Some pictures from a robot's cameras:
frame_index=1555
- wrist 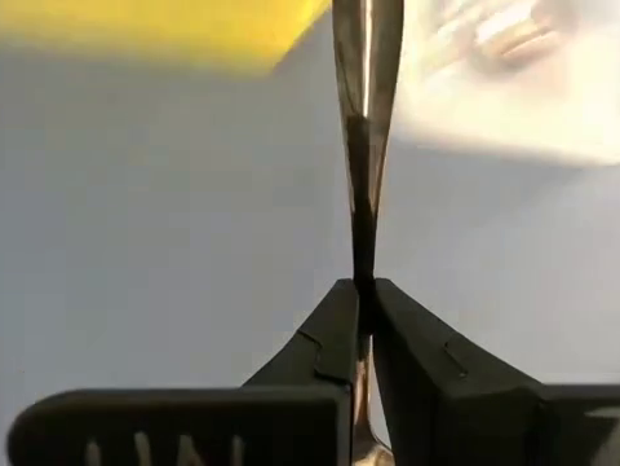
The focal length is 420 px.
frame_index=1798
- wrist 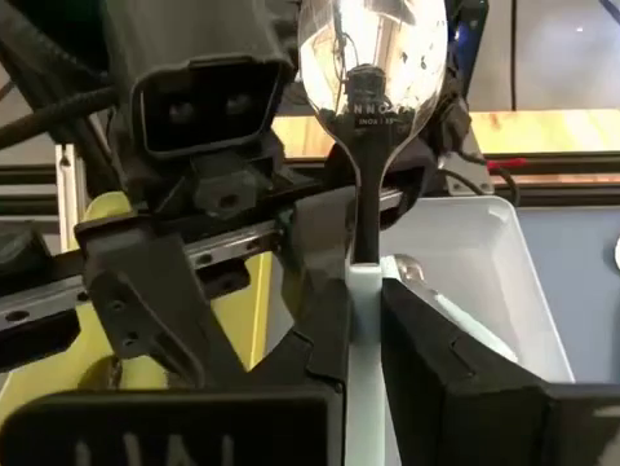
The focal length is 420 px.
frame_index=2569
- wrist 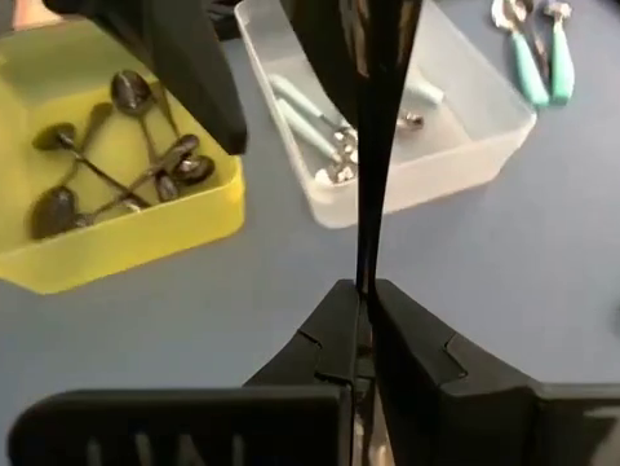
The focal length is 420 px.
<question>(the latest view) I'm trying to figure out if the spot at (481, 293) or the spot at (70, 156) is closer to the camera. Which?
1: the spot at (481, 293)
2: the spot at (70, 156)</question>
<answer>1</answer>
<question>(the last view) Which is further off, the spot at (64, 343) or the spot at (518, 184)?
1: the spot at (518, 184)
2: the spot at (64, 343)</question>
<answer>1</answer>
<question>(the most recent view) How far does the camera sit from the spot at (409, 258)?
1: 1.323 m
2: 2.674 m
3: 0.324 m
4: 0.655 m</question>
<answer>3</answer>
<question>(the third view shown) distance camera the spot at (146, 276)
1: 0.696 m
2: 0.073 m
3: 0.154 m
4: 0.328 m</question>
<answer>4</answer>
